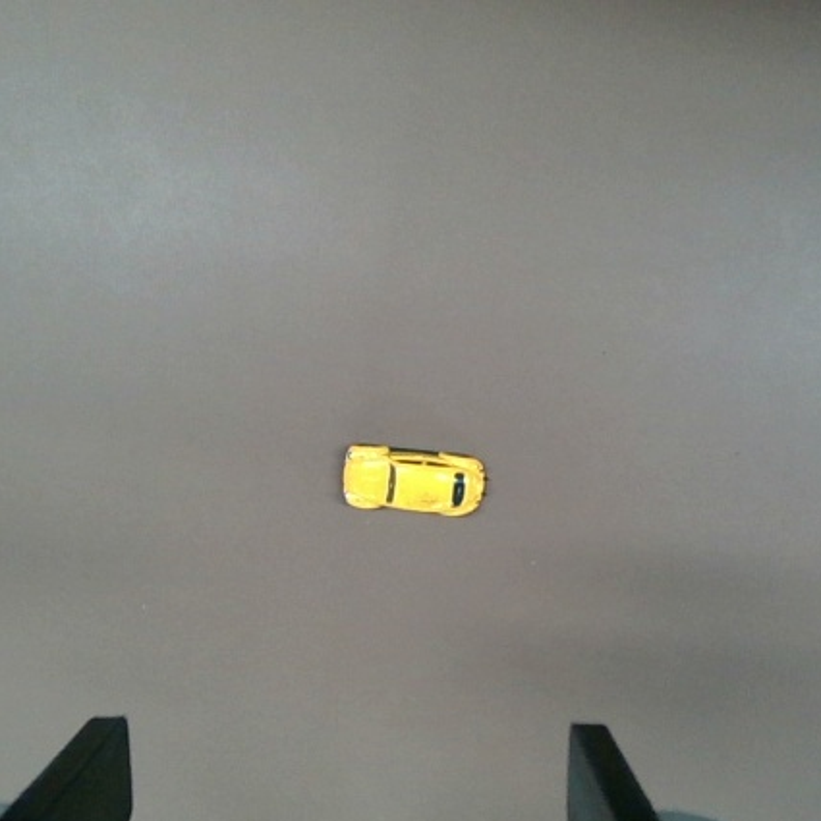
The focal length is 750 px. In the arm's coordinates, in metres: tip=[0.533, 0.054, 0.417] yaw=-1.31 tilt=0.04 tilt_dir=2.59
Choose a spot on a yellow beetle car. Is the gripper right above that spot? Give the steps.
Yellow beetle car: pixel (385, 478)
Where the gripper would land: (400, 471)
Error right in the picture ≈ -0.011 m
Error up in the picture ≈ -0.005 m
Picture right, in the arm's axes = (cos(yaw), sin(yaw)) = (cos(-1.31), sin(-1.31)) = (0.258, -0.966)
Picture up, in the arm's axes = (-sin(yaw), cos(yaw)) = (0.966, 0.258)
Move = error right × picture right + error up × picture up = -0.011 × (0.258, -0.966) + (-0.005) × (0.966, 0.258) = (-0.008, 0.009) m
Target = tip + move = (0.533, 0.054) + (-0.008, 0.009) = (0.525, 0.063) m
Distance to move = √((-0.008)² + 0.009²) = 0.012 m
Lined up (within 0.02 m)? 0.012 < 0.02, so yes
